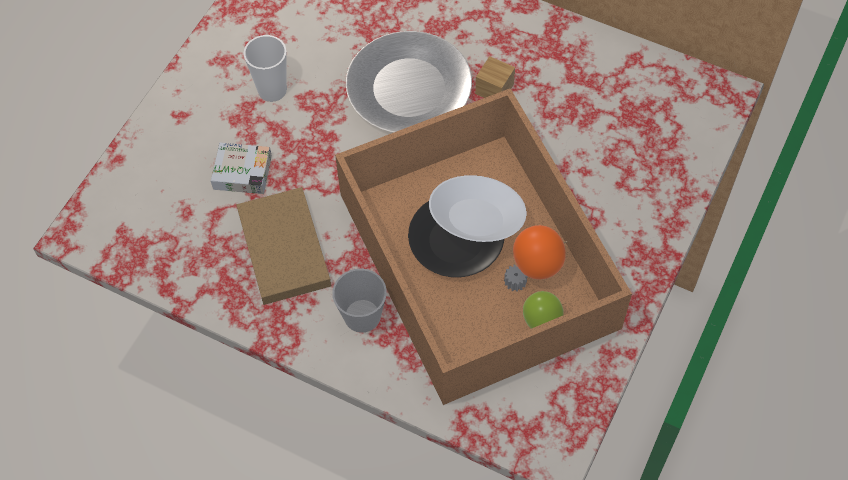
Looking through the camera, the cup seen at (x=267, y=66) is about 2.17 m away.
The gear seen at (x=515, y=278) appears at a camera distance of 1.98 m.
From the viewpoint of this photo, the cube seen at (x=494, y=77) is 2.14 m away.
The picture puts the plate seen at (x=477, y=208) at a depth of 2.03 m.
